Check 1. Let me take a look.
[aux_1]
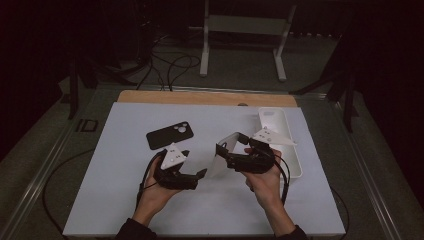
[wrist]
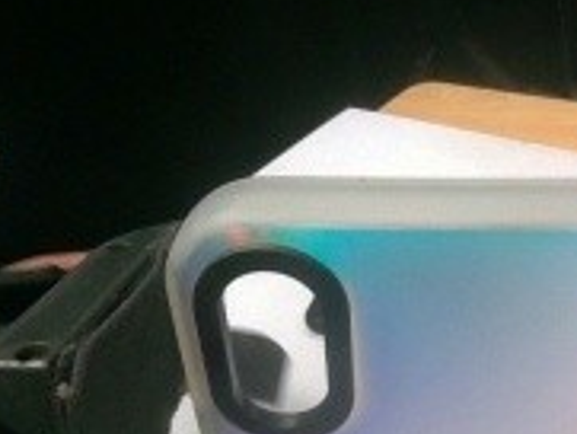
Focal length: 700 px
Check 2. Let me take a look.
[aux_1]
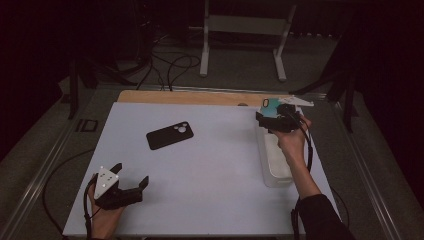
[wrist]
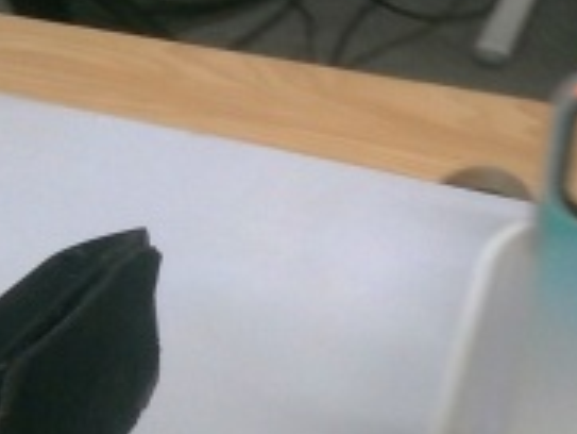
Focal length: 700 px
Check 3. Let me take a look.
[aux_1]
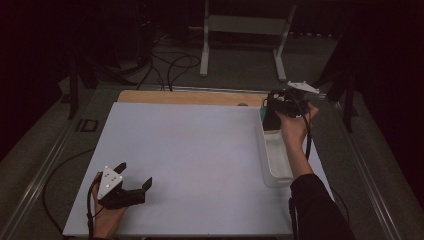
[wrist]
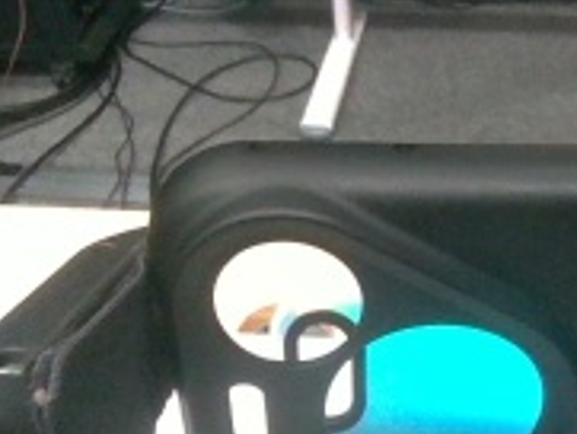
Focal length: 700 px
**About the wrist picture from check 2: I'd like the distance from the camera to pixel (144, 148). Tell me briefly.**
Roughly 37.6 centimetres from the viewpoint.

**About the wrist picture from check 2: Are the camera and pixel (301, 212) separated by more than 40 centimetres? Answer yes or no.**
no

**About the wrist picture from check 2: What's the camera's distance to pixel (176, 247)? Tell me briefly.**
32.7 centimetres from the camera.

